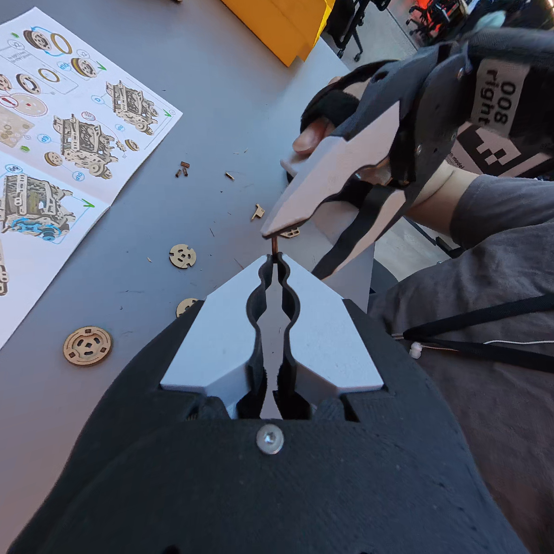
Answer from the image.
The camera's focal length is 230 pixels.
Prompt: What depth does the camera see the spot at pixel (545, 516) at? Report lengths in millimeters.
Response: 183 millimeters

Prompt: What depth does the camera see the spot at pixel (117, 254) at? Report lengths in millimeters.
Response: 197 millimeters

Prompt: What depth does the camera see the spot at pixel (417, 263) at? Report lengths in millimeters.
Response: 2019 millimeters

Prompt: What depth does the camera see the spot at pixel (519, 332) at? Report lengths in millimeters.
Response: 239 millimeters

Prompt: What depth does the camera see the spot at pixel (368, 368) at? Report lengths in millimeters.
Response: 69 millimeters

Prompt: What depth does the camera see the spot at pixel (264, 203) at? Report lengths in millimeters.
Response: 302 millimeters

